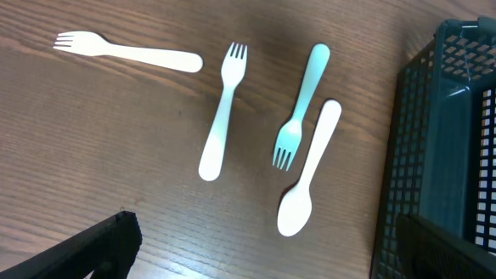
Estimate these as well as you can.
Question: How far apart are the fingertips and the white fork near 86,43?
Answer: 30.9 cm

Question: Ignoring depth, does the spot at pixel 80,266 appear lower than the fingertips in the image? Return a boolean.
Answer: true

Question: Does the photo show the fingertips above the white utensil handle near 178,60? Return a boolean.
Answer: false

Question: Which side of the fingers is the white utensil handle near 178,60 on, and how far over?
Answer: 9.6 cm to the left

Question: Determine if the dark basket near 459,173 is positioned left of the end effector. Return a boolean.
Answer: false

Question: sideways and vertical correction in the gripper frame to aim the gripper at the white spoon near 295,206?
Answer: 3.3 cm to the right and 13.0 cm down

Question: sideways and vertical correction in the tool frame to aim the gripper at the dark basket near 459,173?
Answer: 23.5 cm to the right and 11.9 cm down

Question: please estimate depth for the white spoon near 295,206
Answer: 29.4 cm

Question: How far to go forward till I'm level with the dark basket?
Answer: 20.2 cm

